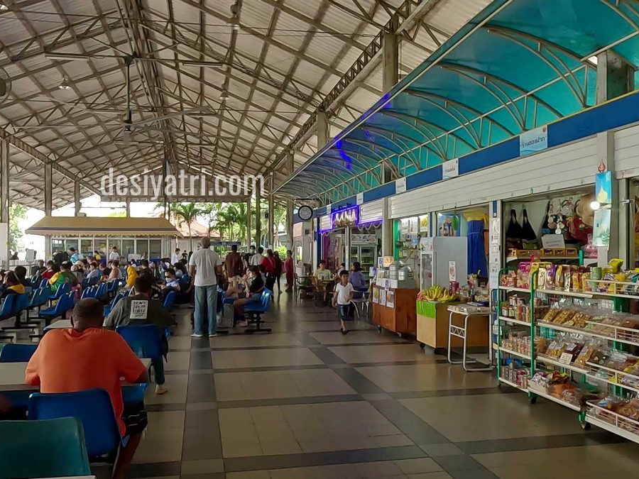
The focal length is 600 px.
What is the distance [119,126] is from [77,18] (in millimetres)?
9983

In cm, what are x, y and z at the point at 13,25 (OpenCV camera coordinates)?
(-685, -479, 1340)

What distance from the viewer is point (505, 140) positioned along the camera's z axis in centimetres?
702

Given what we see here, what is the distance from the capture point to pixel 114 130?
24.9 metres

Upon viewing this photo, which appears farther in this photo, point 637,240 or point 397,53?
point 397,53

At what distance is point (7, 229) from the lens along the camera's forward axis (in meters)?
18.7

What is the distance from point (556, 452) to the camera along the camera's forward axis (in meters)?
4.15

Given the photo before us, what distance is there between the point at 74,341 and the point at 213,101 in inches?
718

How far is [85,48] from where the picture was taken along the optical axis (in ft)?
52.9

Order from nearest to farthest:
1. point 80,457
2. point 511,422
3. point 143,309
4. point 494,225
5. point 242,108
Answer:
point 80,457, point 511,422, point 143,309, point 494,225, point 242,108

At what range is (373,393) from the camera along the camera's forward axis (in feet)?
18.8

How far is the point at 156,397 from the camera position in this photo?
5539 mm

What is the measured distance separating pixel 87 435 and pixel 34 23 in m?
13.4

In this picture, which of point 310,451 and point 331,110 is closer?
point 310,451

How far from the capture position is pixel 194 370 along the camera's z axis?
673 cm

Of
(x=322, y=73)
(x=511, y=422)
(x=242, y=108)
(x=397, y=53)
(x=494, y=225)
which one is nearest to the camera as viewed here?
(x=511, y=422)

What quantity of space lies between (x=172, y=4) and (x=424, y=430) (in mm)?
11949

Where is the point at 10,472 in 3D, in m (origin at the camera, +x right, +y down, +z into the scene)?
(-1.12, 0.84, 2.15)

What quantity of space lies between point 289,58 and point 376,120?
6.16 meters

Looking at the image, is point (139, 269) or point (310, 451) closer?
point (310, 451)

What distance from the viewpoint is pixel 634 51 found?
541 cm

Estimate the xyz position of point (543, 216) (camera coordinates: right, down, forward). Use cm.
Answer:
(287, -29, 781)

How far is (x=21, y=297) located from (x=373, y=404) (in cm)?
627
